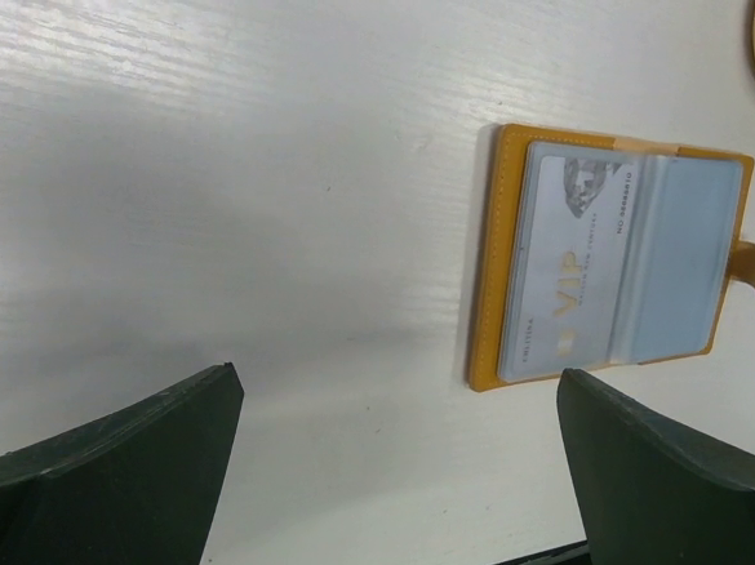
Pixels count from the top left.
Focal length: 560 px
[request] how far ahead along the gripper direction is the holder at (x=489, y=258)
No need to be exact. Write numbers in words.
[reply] seven centimetres
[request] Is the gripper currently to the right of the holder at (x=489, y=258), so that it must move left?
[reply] no
